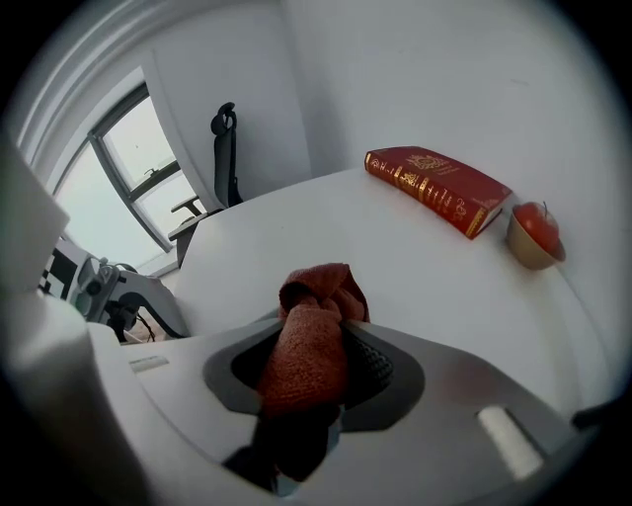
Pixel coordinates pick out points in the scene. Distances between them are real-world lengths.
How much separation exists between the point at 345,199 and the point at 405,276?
17.6 cm

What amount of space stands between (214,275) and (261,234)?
9.5 cm

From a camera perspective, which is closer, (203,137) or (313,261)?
(313,261)

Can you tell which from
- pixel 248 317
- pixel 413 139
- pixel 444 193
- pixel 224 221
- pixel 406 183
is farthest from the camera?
pixel 413 139

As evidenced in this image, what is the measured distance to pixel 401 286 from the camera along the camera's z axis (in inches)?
5.60

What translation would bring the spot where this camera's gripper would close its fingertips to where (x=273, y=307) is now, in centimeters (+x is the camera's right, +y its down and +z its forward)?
(-3.9, 0.9, 4.3)

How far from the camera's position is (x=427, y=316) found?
116 millimetres

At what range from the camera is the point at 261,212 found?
28.1cm

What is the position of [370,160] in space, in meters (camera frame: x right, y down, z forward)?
(0.121, -0.198, 0.295)

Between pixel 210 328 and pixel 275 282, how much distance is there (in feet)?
0.312

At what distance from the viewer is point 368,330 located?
8.1 cm

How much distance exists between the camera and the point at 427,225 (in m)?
0.189

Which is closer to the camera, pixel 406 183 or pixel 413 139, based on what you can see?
pixel 406 183

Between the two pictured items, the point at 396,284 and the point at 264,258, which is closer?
the point at 396,284

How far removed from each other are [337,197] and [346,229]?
96 millimetres

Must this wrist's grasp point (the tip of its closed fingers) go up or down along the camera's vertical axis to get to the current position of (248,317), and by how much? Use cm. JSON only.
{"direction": "down", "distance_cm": 2.1}

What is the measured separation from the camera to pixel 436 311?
0.116m

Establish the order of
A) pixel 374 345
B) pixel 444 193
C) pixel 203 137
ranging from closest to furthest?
1. pixel 374 345
2. pixel 444 193
3. pixel 203 137

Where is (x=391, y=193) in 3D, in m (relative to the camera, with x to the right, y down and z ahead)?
(0.143, -0.107, 0.259)

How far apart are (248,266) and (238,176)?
121.5 centimetres

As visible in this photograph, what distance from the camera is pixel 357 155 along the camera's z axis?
594 mm

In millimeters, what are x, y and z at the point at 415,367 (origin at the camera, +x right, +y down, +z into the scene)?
(42, 50, 47)

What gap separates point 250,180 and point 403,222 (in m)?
1.283

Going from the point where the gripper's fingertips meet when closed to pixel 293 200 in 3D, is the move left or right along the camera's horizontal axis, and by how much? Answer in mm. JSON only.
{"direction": "left", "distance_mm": 40}

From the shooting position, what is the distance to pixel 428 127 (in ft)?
0.859

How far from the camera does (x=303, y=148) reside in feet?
3.638

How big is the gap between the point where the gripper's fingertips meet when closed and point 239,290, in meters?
0.109
